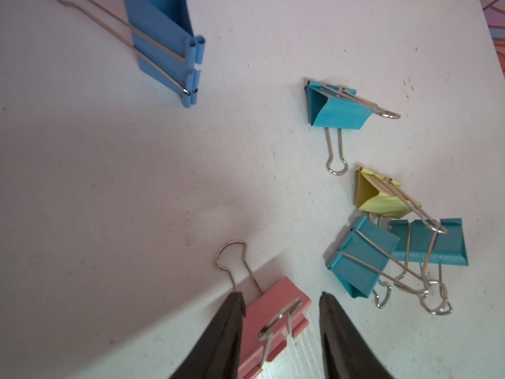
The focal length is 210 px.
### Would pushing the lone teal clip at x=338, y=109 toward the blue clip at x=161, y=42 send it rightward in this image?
No

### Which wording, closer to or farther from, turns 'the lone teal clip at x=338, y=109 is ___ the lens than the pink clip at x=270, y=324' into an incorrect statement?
Closer to

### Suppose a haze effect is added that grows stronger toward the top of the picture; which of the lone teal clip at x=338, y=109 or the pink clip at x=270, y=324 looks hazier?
The lone teal clip

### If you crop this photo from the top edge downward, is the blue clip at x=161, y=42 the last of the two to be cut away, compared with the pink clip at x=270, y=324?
No

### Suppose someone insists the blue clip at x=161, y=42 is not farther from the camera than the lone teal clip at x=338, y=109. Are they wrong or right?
Right

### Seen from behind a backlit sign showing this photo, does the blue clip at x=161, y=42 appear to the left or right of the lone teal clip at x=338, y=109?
Right

